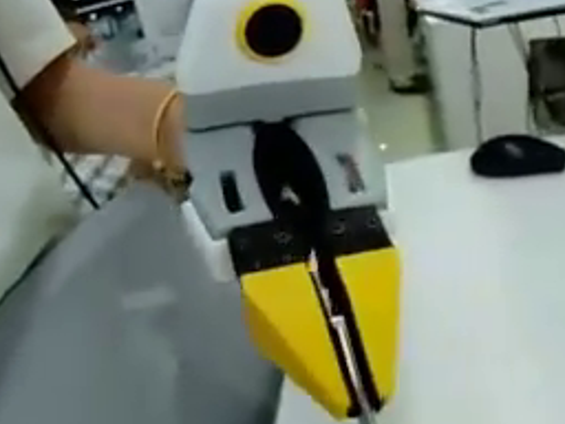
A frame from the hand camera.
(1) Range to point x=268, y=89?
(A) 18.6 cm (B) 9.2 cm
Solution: A
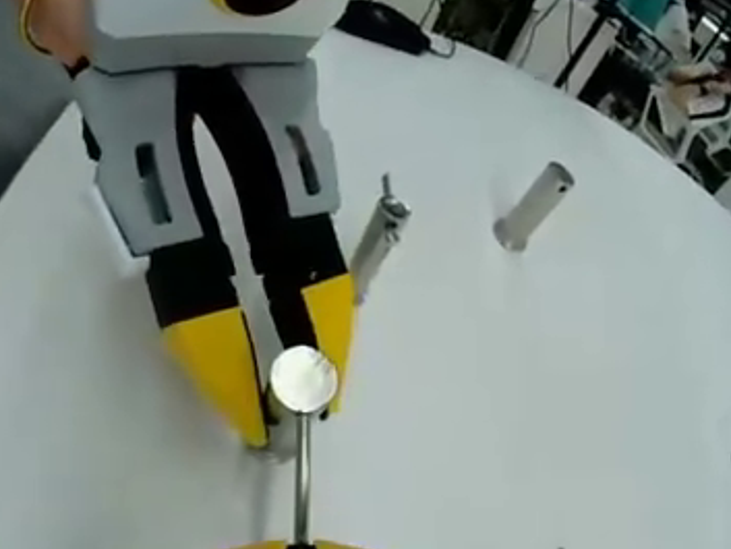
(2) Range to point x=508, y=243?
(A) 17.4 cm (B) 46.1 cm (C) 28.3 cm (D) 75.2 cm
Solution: C
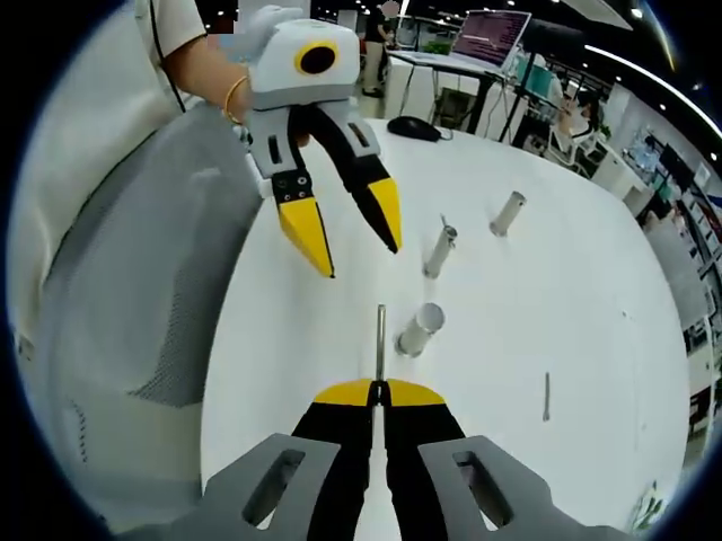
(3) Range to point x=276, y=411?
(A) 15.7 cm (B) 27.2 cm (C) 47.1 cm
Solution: A
